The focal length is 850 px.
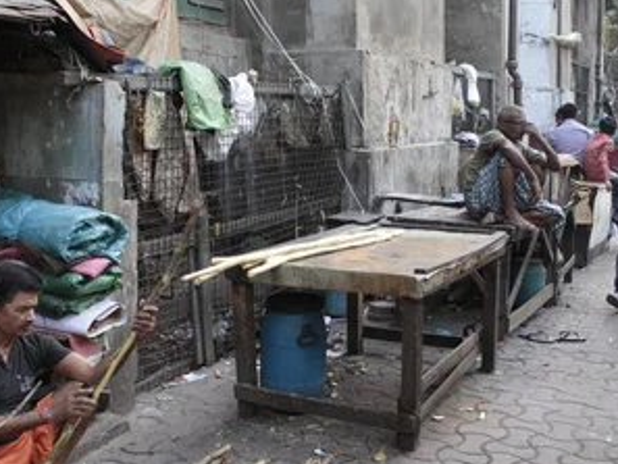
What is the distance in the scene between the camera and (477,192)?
7.51m

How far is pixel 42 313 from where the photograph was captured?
5.08 meters

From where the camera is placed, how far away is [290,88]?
7.96 meters

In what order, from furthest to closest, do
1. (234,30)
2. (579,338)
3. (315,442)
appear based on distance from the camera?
(234,30), (579,338), (315,442)

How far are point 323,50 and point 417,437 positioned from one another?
5040 mm

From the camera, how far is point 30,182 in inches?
222

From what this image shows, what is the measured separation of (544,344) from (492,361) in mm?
1054

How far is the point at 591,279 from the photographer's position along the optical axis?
1050 cm

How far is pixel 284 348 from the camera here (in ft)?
18.2

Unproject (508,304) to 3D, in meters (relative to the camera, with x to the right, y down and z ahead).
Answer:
(1.77, 0.64, 7.48)

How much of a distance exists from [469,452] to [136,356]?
2417mm

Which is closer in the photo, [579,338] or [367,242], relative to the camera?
[367,242]

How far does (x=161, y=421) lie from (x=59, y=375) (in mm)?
1255

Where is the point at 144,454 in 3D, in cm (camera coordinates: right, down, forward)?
(-99, 134, 508)

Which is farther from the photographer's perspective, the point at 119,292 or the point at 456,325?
the point at 456,325

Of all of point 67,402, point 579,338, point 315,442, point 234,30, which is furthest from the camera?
point 234,30

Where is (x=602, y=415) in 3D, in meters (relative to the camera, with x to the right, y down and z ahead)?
(1.99, 1.24, 5.73)

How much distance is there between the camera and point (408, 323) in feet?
16.4

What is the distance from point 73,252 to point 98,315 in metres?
0.41

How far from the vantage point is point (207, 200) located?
273 inches

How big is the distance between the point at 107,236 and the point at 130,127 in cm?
96

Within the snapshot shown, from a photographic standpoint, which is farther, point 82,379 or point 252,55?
point 252,55

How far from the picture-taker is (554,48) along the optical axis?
19.5 meters
